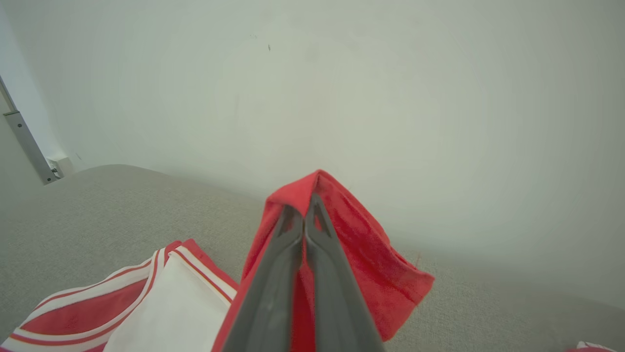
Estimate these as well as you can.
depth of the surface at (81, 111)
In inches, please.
29.4

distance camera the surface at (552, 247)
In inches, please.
15.7

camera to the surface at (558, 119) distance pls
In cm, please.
32.0

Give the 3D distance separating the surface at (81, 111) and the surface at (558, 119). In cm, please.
119.3

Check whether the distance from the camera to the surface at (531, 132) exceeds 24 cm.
Yes.

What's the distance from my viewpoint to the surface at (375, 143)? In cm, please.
43.5

